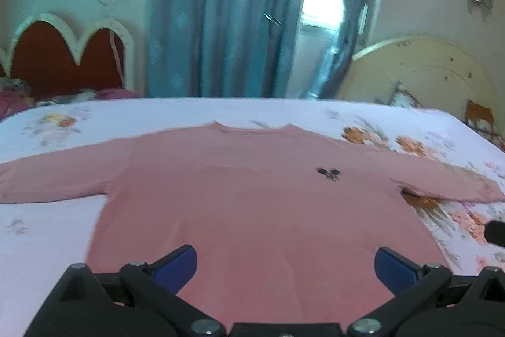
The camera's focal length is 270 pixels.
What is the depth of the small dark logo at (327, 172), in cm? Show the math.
Physical span ~ 4.2 cm
Edges: (317, 168), (338, 176)
Span in pixels = sqrt((338 - 317)**2 + (176 - 168)**2) = 22 px
Distance from the camera = focal length * physical span / span in pixels = 270 * 4.2 / 22 = 51.5 cm
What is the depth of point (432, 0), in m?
1.311
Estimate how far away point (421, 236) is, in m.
0.375
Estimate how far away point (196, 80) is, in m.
1.363
